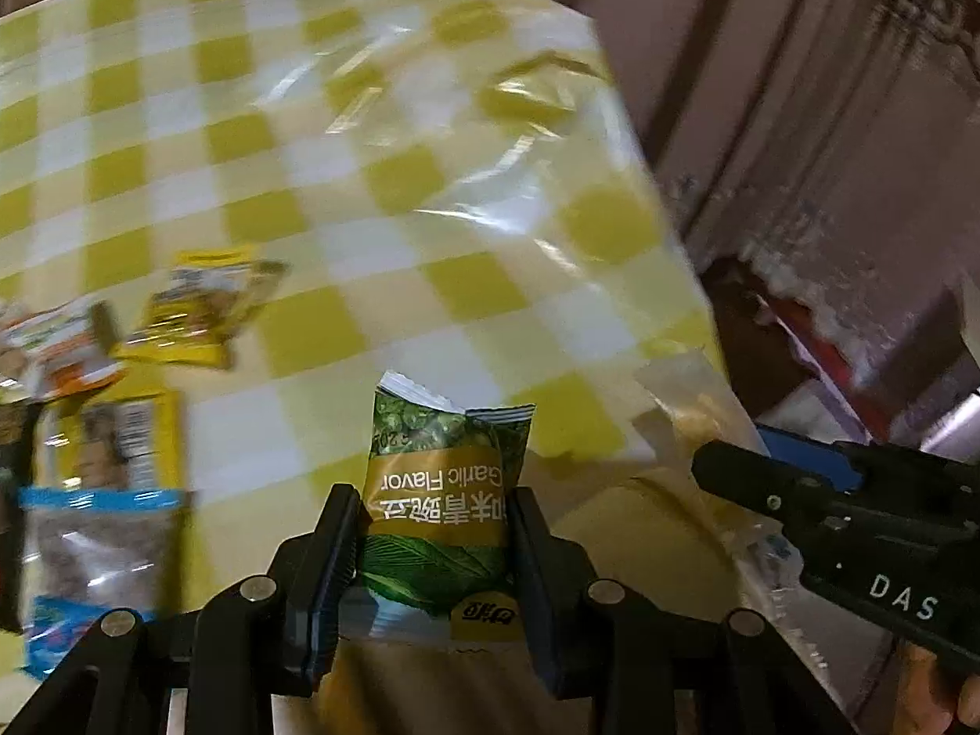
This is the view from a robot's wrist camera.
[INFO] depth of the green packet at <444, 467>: 4.1 inches.
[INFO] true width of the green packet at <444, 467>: 1.3 inches.
